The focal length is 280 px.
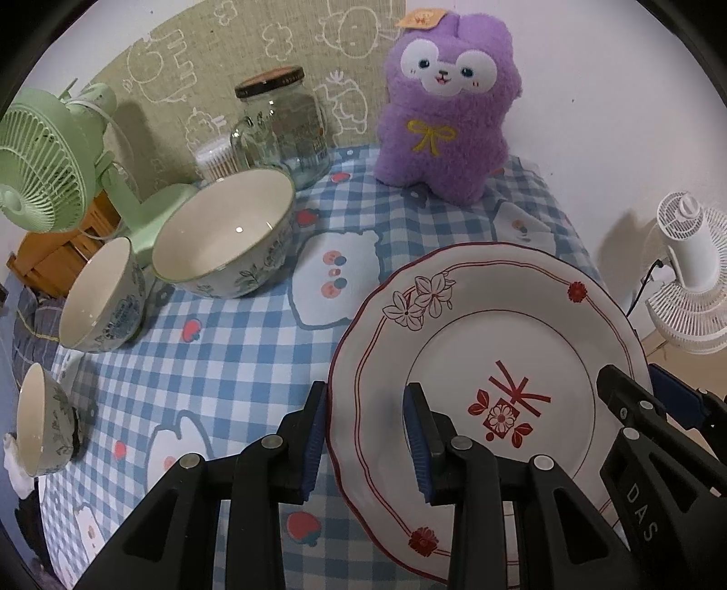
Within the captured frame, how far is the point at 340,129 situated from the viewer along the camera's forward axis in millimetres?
305

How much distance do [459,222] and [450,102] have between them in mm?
115

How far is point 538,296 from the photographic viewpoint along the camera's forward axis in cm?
14.2

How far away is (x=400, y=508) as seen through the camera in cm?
9.3

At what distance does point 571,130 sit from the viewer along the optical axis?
249 mm

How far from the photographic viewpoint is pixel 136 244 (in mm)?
264

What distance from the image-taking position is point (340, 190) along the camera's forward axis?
283mm

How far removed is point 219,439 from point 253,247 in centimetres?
13.4

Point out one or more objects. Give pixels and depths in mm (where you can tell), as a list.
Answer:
- green fan (41, 159)
- glass jar (284, 132)
- purple plush toy (448, 105): 182 mm
- large floral bowl (227, 236): 221 mm
- white plate (482, 336): 146 mm
- smaller bowl (100, 295)

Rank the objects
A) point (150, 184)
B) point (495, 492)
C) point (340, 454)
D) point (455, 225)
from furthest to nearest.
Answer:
1. point (150, 184)
2. point (455, 225)
3. point (340, 454)
4. point (495, 492)

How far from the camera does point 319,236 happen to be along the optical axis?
25.0 centimetres

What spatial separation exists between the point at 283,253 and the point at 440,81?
0.673 ft

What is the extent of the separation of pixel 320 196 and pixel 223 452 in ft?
0.854

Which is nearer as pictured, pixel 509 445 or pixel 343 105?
pixel 509 445

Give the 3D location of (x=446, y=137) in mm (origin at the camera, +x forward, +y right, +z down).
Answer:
(205, 71, -161)

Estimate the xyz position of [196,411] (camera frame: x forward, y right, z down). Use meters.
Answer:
(0.176, -0.131, 0.073)

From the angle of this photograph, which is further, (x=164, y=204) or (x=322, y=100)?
(x=164, y=204)

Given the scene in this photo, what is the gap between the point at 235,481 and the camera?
5.7cm
